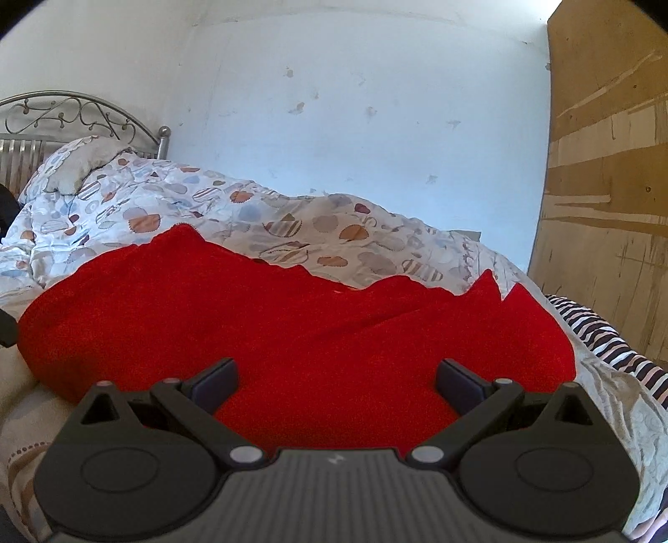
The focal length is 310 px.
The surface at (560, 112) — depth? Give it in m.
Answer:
Approx. 1.066 m.
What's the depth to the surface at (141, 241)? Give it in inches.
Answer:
Approx. 18.3 in.
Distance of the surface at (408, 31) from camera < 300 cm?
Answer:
Yes.
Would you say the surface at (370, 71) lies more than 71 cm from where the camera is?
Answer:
Yes.
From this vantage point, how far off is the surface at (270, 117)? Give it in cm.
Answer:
Approx. 153.6 cm.
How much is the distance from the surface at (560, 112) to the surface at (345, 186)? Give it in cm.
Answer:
Approx. 124.0 cm.
